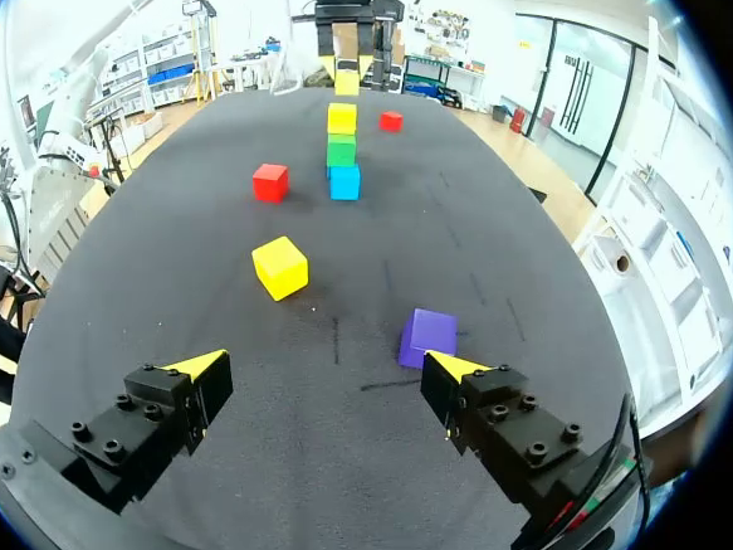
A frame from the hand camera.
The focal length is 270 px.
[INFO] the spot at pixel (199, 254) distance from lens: 0.21 metres.
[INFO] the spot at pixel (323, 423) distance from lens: 0.14 metres.
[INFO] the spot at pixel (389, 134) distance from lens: 0.42 metres.
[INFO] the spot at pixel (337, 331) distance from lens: 0.18 metres.
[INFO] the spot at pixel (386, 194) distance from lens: 0.30 metres.
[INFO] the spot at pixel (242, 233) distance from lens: 0.23 metres.
